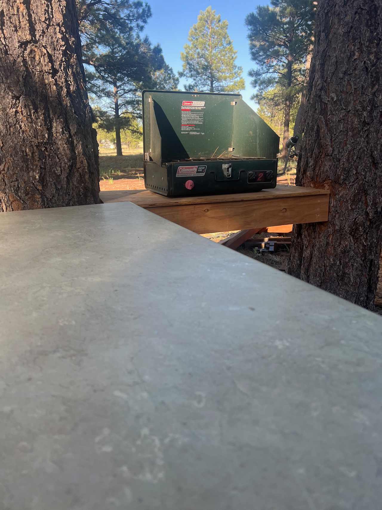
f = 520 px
Query: How far away does the high-top table at (232, 208) sit from the point where this was shot in meters? No need to be exact. Answer in JSON.
Result: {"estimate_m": 2.0}
Query: Measure longest side of the stove lid at (203, 127). (Unit: meters) No need to be exact. Answer in JSON.
Result: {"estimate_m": 0.6}
Query: Estimate depth: the stove lid at (203, 127). (Unit: meters) No need to be exact. Answer in JSON.
Result: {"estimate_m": 2.2}
